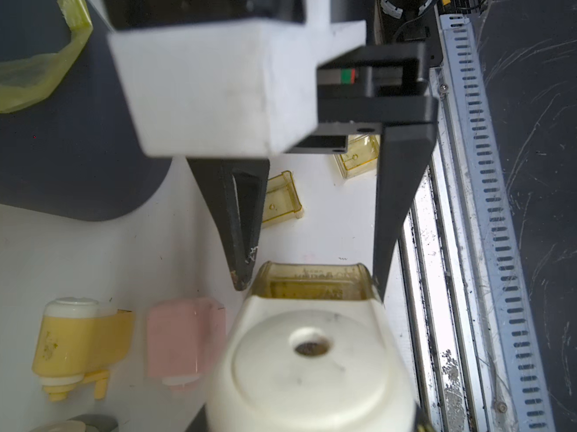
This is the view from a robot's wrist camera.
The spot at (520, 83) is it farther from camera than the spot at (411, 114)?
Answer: Yes
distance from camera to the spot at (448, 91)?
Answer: It's 0.369 m away.
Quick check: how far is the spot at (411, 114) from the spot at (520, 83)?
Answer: Estimated: 0.374 m.
